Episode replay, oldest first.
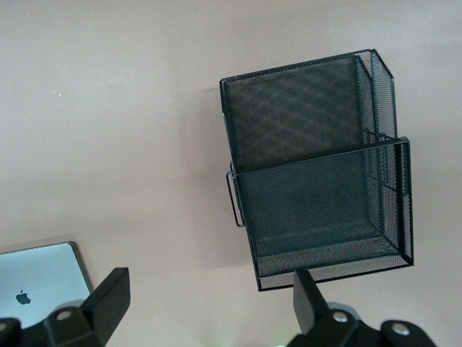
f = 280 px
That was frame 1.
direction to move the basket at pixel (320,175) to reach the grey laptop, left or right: left
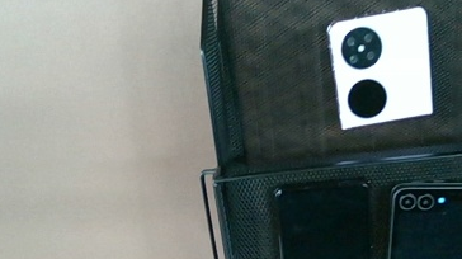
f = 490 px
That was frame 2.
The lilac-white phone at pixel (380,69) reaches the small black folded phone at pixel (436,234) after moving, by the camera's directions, 4.0 cm right, 12.8 cm down and 1.1 cm back.
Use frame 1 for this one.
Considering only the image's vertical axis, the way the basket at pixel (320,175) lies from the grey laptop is up.
